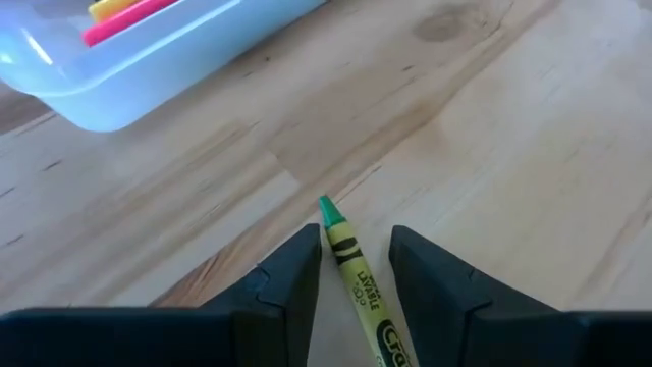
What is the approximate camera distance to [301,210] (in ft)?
0.34

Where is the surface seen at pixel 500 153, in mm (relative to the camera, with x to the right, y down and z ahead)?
(59, -11, 112)

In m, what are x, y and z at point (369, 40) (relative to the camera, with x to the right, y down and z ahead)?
(0.017, -0.059, 0.132)

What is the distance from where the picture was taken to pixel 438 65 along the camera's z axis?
0.13 metres

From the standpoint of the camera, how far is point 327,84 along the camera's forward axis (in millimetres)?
123

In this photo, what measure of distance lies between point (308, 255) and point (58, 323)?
56 mm

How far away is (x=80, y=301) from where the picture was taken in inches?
3.59

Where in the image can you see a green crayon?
[357,280]

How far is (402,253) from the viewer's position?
9.1cm

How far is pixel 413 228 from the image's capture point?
0.10 m

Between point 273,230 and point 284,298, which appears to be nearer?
point 284,298

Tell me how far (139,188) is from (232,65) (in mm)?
57

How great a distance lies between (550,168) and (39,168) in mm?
170

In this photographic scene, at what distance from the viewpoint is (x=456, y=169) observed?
0.360 ft

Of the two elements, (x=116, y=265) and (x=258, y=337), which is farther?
(x=116, y=265)

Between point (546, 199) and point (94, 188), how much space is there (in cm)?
14.6

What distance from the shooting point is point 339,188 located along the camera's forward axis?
0.11 metres

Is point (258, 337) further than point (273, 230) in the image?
No
